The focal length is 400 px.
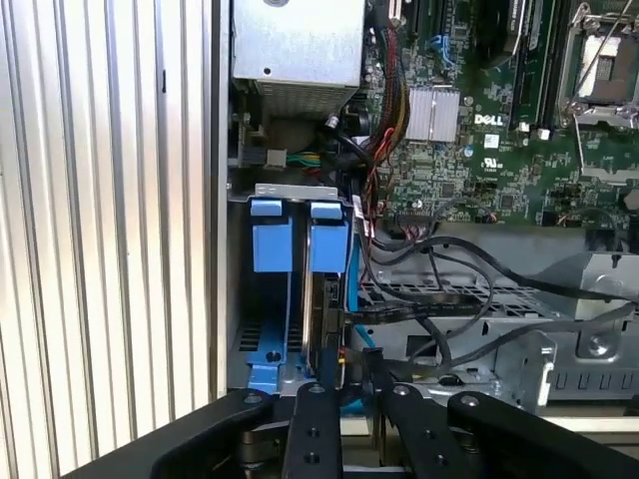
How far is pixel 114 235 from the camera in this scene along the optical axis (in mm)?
356

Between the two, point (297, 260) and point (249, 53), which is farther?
point (297, 260)

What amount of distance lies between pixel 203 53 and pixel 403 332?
285mm

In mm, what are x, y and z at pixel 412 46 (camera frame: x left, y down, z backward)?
(-79, -166, -328)

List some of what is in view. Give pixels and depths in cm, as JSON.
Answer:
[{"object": "disk", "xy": [328, 300], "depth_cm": 22.9}]

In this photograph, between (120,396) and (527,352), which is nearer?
(527,352)

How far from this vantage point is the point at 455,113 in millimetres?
335

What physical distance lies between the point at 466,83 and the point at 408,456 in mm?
337

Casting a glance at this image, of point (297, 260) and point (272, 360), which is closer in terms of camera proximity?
point (297, 260)

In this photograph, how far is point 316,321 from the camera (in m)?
0.23

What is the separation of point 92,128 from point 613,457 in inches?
15.34

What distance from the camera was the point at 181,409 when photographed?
0.39m

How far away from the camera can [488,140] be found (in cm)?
35.0

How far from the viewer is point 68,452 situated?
38.8 cm

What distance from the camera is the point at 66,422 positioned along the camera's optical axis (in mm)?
383

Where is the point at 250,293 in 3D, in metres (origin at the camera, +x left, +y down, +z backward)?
(0.061, 0.044, -0.355)

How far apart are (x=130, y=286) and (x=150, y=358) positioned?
0.07 m

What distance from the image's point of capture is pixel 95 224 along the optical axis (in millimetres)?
352
